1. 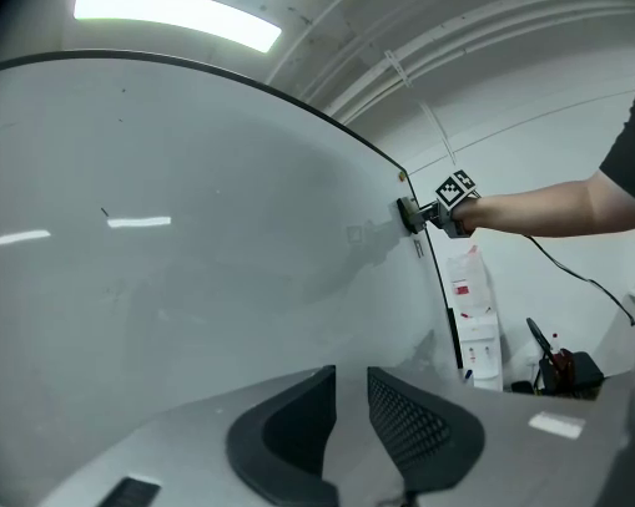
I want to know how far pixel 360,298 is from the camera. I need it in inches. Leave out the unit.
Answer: 11.7
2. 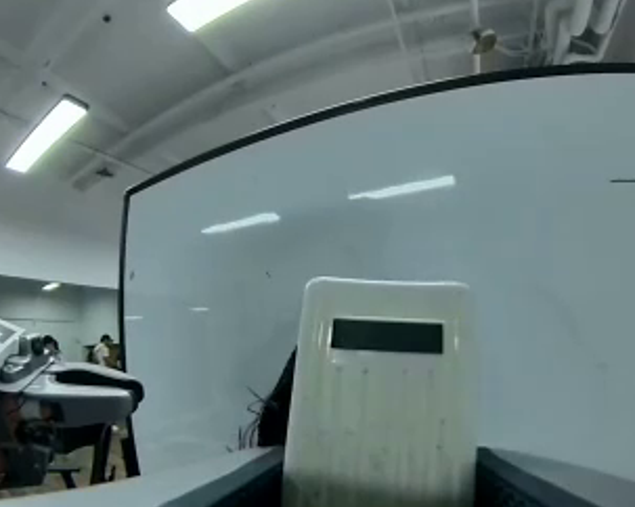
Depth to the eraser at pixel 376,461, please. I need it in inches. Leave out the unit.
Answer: 2.7
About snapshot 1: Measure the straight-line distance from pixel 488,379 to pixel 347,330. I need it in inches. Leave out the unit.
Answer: 58.1
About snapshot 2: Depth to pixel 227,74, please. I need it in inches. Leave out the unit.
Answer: 110.1
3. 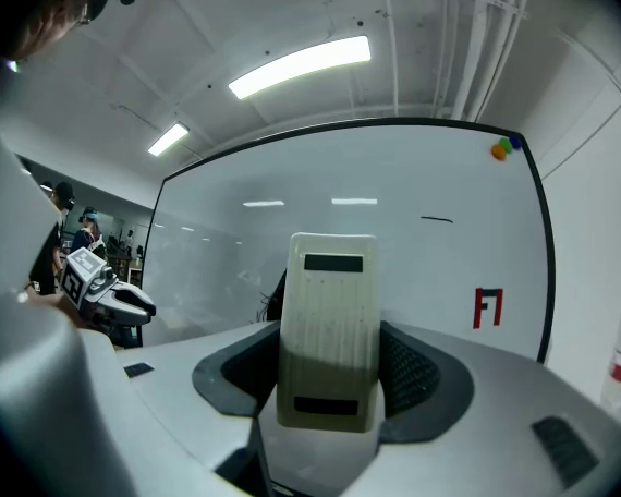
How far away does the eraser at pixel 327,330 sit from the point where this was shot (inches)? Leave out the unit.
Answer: 3.1
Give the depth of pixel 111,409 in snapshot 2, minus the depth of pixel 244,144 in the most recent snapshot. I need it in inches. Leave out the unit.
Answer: -5.8
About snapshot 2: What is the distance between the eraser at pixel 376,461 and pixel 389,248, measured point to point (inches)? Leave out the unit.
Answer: 15.7
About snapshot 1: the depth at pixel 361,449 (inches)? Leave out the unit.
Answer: 7.6
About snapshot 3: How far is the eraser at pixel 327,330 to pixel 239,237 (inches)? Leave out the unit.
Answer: 12.2
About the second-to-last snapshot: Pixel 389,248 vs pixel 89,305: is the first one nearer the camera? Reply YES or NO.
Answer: YES
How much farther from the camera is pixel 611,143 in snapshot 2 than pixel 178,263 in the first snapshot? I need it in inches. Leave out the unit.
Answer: 7.2
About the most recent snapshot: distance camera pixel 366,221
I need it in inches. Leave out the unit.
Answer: 9.4
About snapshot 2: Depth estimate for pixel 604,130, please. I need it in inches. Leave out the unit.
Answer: 13.6
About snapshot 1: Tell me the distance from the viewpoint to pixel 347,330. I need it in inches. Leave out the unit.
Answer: 10.1
